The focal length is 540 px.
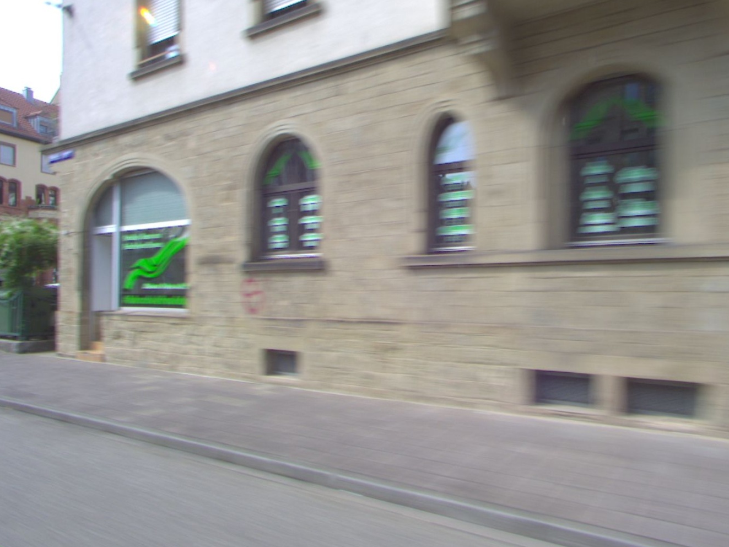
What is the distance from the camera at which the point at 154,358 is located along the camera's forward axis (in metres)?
10.5

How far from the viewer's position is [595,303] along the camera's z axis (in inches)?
222

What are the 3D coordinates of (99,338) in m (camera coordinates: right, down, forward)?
(-5.74, 1.36, 12.36)

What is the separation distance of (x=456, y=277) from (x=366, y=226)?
61.6 inches

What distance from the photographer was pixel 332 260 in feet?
25.9

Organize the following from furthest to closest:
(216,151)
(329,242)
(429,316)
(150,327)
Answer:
(150,327), (216,151), (329,242), (429,316)

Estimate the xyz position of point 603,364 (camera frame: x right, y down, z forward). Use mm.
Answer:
(2537, 927, 5531)

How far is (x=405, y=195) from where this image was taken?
7.16 metres

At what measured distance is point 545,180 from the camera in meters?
6.09

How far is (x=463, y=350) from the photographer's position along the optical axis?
258 inches

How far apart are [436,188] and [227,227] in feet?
12.8

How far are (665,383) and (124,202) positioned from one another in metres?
10.6

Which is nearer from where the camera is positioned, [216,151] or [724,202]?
[724,202]

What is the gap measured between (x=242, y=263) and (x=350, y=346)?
2510 millimetres

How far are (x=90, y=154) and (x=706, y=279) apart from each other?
11.8 meters

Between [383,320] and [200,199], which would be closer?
[383,320]

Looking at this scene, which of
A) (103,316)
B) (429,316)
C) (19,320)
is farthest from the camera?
(19,320)

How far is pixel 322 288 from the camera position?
26.3ft

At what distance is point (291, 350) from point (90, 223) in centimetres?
657

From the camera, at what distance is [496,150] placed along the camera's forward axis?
21.0ft

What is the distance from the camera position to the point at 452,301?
6.69 metres

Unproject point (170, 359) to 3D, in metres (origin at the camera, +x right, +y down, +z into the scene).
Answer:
(-3.49, 1.49, 10.13)
